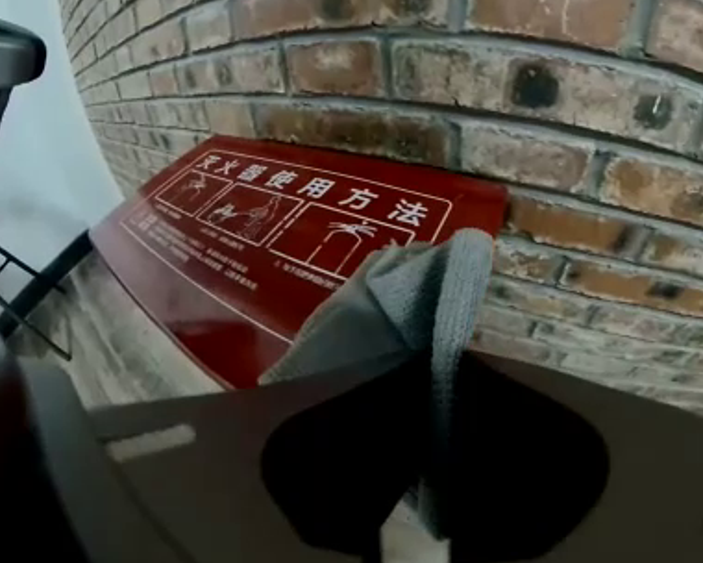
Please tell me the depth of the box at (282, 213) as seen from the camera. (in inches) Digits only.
7.9
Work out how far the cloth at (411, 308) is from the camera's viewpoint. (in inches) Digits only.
4.3
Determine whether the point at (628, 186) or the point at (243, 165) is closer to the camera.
point at (628, 186)
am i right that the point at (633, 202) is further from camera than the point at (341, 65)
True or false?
false
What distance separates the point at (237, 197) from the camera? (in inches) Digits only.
9.0
